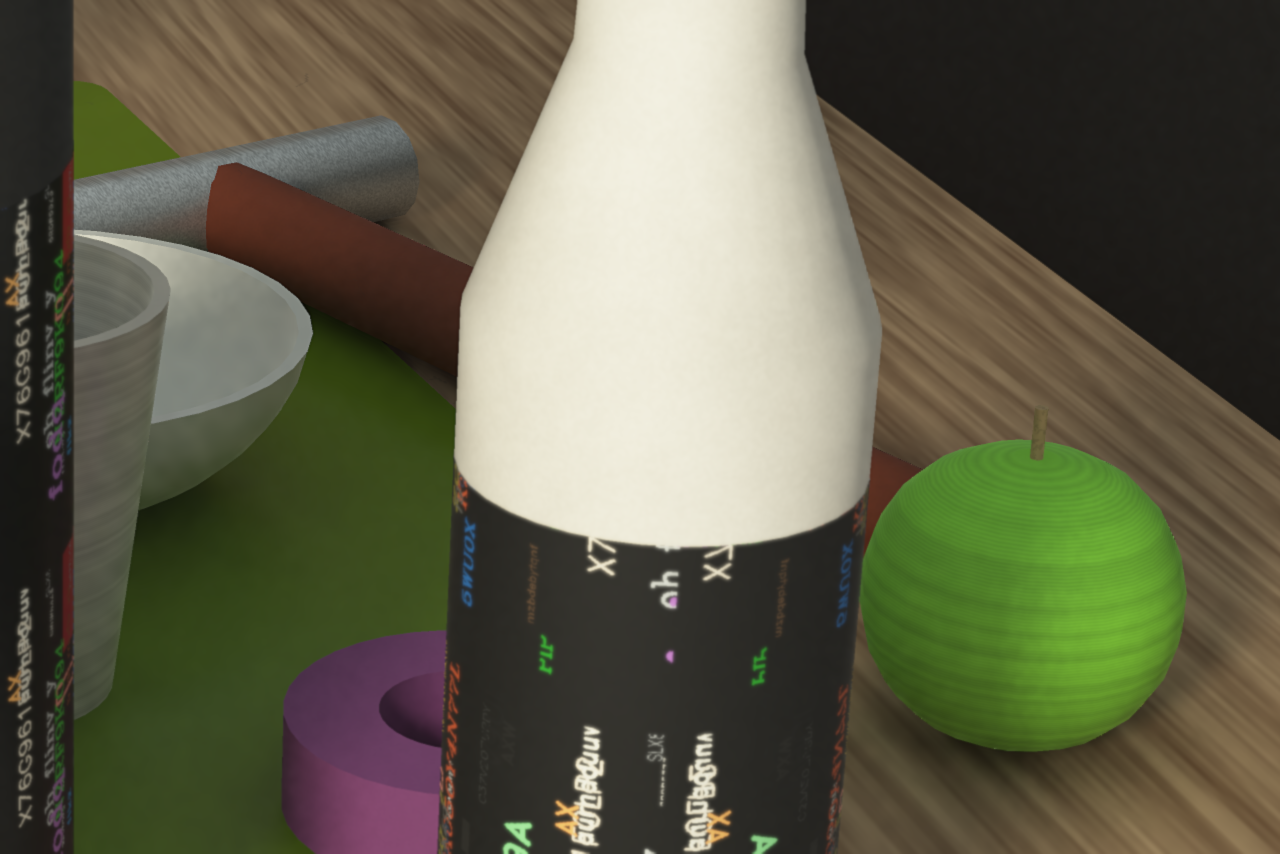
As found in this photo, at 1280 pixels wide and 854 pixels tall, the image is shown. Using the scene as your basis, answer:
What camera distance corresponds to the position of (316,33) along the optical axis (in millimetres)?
1134

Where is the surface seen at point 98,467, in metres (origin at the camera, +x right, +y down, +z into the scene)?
(-0.098, 0.007, 0.687)

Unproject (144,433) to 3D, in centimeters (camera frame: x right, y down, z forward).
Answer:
(-9.1, 0.1, 69.9)

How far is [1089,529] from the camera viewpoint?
0.695 m

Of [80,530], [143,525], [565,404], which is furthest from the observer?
[143,525]

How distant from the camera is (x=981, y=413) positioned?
88.2 cm

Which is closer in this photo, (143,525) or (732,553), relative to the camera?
(732,553)

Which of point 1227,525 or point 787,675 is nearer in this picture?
point 787,675

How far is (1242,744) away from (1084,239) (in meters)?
0.617

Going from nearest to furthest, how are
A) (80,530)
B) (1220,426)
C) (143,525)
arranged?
(80,530) → (143,525) → (1220,426)

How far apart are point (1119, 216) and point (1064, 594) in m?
0.633

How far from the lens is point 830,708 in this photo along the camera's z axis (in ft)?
1.792

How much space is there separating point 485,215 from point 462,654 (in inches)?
17.88

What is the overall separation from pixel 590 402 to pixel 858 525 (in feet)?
0.162

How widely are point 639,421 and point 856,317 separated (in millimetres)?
36

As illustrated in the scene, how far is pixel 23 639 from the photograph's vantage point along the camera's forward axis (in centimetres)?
54.0

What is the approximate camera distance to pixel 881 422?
2.864 feet

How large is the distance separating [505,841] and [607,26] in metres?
0.120

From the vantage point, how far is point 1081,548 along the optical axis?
2.273 feet

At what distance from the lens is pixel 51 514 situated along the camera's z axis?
1.776ft

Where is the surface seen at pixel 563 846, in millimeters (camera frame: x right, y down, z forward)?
(-11, 60, 540)

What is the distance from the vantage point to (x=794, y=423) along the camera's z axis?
519 mm
